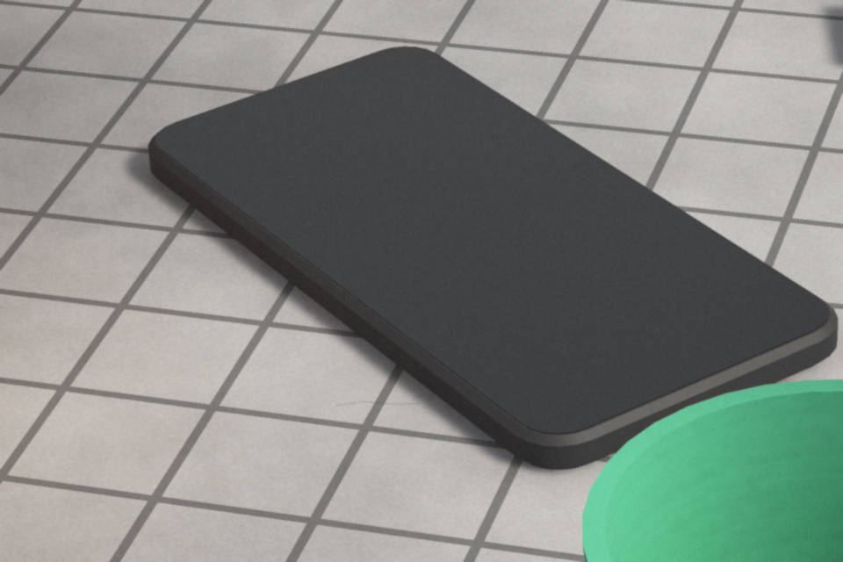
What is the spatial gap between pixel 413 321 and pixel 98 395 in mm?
65

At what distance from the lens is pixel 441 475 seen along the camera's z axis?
622 millimetres

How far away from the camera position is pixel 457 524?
0.608m

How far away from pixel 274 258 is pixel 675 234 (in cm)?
8.5

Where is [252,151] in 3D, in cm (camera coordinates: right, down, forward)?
(-3.8, -2.9, 71.9)

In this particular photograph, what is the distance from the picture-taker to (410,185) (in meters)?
0.703

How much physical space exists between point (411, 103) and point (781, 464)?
30.4cm

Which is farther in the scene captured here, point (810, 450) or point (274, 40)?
point (274, 40)

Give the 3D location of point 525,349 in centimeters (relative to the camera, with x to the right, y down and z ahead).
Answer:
(2.1, 1.4, 64.4)

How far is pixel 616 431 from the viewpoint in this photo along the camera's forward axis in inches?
24.46

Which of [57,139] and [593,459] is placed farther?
[57,139]

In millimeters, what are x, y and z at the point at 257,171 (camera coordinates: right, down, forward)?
(-36, -24, 711)

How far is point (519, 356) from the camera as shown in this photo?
0.642 metres

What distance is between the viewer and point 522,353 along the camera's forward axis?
643mm

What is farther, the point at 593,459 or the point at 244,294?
the point at 244,294

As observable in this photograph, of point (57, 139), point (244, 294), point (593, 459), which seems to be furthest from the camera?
point (57, 139)

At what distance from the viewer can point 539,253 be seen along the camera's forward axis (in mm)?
675

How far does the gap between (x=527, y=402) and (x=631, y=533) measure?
0.650ft

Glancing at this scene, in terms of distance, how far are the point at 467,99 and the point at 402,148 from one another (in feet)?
0.086

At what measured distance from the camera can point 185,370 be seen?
25.94 inches

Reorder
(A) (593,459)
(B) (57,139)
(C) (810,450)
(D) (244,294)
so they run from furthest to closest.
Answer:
(B) (57,139)
(D) (244,294)
(A) (593,459)
(C) (810,450)

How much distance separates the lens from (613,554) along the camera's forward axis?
1.383 ft

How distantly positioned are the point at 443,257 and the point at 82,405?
0.272 ft
